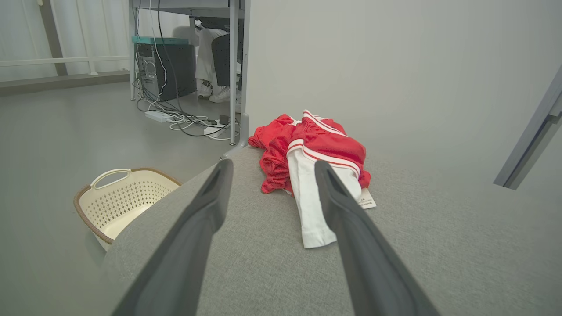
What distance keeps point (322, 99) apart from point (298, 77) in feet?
0.442

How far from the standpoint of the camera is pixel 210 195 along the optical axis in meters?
0.080

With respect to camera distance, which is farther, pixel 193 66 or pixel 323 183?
pixel 193 66

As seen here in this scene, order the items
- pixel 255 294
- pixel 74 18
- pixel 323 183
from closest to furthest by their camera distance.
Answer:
pixel 323 183 < pixel 255 294 < pixel 74 18

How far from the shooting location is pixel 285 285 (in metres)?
0.211

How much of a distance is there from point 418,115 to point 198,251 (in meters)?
0.810

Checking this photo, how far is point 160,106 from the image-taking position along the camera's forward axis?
6.181 feet

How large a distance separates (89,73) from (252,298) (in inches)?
115.07

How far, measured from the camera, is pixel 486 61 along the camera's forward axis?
568 millimetres

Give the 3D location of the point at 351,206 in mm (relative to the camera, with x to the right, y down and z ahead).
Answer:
(25, 19, 75)

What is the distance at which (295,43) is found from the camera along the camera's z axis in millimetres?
826

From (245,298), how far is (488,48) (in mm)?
816

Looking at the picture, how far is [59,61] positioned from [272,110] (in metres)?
2.516

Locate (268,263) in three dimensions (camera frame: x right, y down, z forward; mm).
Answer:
(-11, 119, 229)

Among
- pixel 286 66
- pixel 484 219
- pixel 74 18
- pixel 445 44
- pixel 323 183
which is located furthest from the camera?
pixel 74 18

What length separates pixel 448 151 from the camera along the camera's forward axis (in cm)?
69.1

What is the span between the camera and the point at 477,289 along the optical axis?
0.684ft

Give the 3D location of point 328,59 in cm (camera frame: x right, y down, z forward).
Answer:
(17.7, -34.0, 78.5)

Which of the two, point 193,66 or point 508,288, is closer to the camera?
point 508,288

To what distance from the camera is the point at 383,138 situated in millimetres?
782

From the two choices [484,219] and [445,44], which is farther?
[445,44]

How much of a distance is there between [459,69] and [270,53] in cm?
65.6

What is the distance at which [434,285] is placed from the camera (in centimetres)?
21.2
